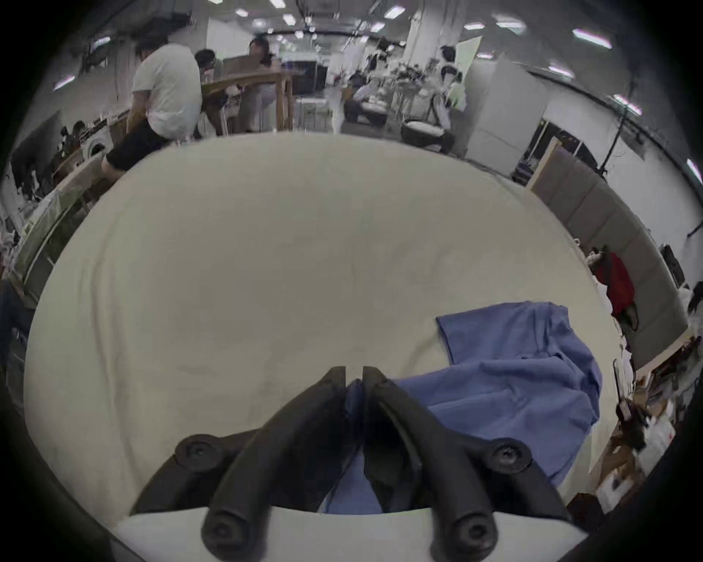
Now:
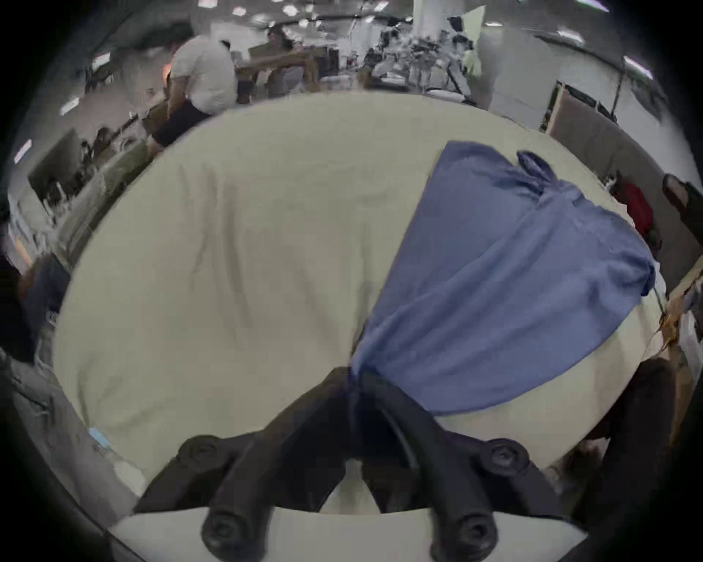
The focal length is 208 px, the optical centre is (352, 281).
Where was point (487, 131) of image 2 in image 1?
[462, 218]
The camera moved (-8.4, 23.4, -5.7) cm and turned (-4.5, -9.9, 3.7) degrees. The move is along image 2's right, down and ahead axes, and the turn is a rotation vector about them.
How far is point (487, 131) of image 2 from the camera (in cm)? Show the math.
In image 1: (462, 218)
Lens distortion: too large to triangulate
Depth by eye: about 40.1 cm
